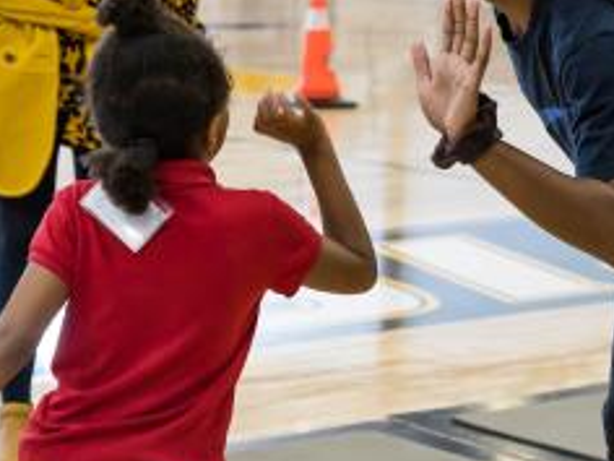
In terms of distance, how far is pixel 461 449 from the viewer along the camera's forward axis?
5.56 meters

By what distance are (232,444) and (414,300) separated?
1.82 m

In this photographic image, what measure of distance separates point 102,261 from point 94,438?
0.23 metres

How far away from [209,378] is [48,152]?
1911 millimetres

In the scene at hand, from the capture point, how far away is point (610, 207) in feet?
10.3

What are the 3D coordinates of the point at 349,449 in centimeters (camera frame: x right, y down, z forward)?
(9, 47, 550)

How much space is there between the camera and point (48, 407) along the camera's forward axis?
11.1 ft

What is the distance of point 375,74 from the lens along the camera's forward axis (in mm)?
12934

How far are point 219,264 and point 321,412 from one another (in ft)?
9.17

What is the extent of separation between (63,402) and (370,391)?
295 cm

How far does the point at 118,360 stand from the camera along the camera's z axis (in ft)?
10.8

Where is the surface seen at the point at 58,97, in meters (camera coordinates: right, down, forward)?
(-0.50, -0.27, 5.18)

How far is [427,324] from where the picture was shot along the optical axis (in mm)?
7073

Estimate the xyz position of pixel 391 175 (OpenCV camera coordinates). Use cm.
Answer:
(32, -21, 965)

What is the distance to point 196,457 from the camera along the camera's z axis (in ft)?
10.9

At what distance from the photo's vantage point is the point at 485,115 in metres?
3.13

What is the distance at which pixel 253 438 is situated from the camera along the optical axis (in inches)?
227
